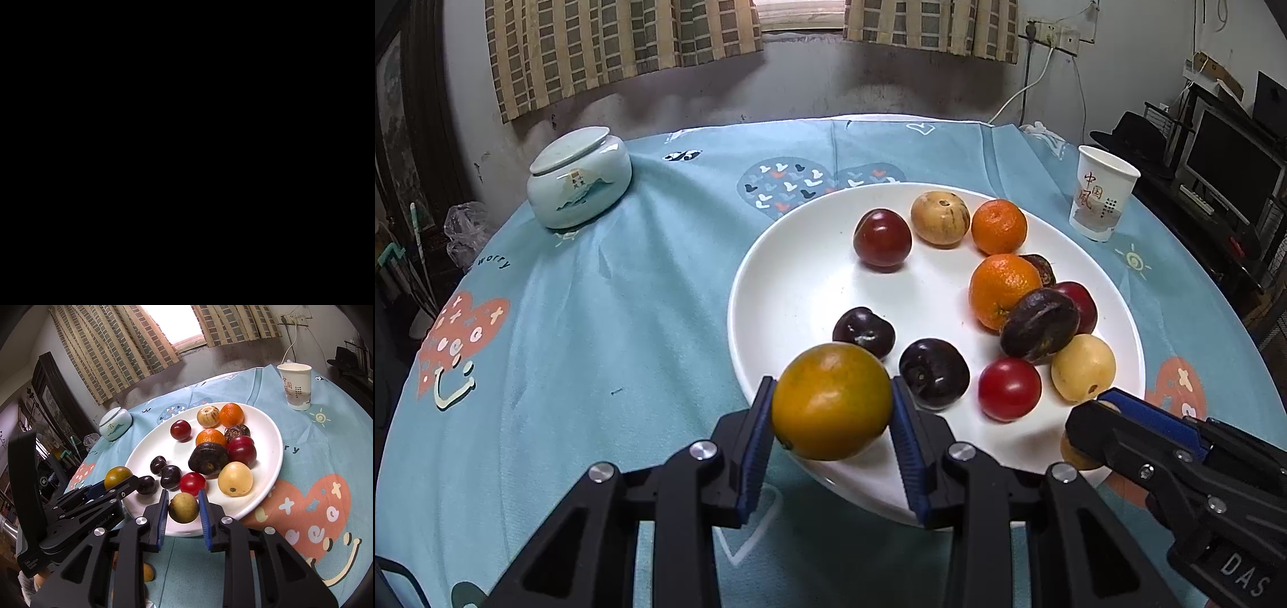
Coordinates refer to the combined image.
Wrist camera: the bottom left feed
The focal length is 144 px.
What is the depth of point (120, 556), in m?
0.047
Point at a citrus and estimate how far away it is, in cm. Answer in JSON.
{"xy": [116, 476], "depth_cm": 16.6}
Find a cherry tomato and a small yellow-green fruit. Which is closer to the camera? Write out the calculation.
Cherry tomato: at (192, 484), depth: about 16.3 cm
Small yellow-green fruit: at (183, 511), depth: about 10.5 cm
Comparison: 10.5 < 16.3
Answer: small yellow-green fruit
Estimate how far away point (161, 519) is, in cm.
8.2
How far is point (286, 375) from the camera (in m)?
0.173
